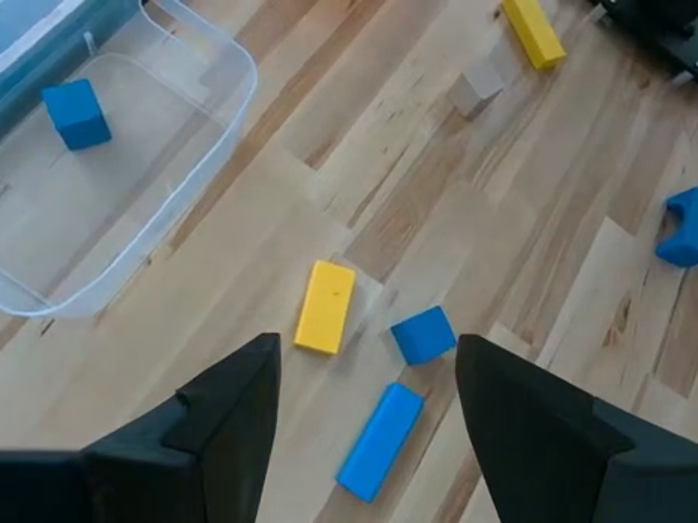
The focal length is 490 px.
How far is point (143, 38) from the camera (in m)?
0.363
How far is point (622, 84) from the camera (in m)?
0.463
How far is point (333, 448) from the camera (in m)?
0.325
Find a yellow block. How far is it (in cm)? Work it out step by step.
Pixel: (325, 306)
Endpoints: (314, 350), (336, 264)
Size in the image = sqrt((336 - 314)**2 + (350 - 264)**2) = 89 px
True size ~ 6.1 cm
Depth = focal length * true size / size in the image = 490 * 6.1 / 89 = 33.6 cm
